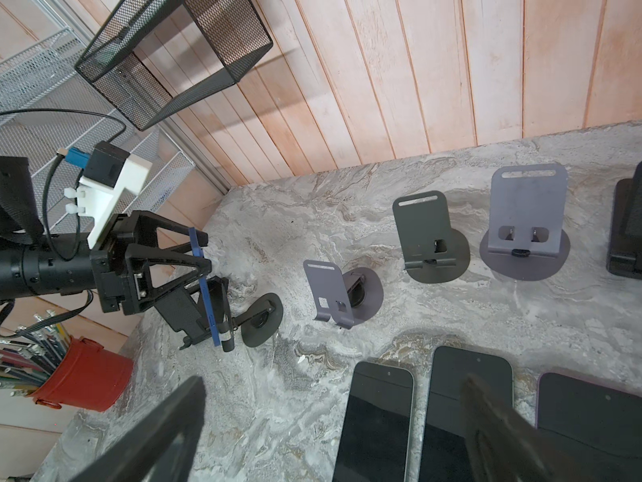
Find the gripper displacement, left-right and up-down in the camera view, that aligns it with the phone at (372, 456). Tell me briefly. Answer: 0.037 m right and 0.214 m down, roughly.
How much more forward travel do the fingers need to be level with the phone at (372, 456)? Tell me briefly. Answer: About 0.088 m, forward only.
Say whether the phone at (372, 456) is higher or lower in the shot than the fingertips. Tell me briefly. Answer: The phone at (372, 456) is lower in the shot.
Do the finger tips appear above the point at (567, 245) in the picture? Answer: No.
